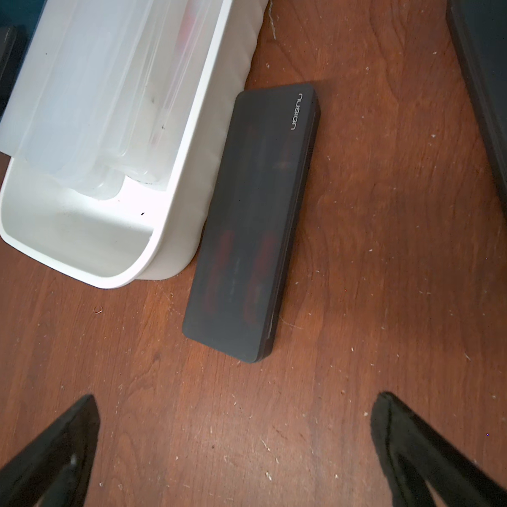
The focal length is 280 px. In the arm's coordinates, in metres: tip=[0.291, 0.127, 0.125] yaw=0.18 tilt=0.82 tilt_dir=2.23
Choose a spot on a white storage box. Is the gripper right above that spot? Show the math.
White storage box: at (92, 268)
Going straight down, the gripper lands at: (313, 367)
Error right in the picture ≈ -0.161 m
Error up in the picture ≈ 0.066 m
Picture right, in the arm's axes = (cos(yaw), sin(yaw)) = (cos(0.18), sin(0.18)) = (0.984, 0.179)
Picture up, in the arm's axes = (-sin(yaw), cos(yaw)) = (-0.179, 0.984)
Move = error right · picture right + error up · picture up = -0.161 · (0.984, 0.179) + 0.066 · (-0.179, 0.984) = (-0.170, 0.036) m
Target = tip + move = (0.291, 0.127) + (-0.170, 0.036) = (0.121, 0.163) m
Distance to move = √((-0.170)² + 0.036²) = 0.174 m
Lined up (within 0.02 m)? 0.174 ≥ 0.02, so no
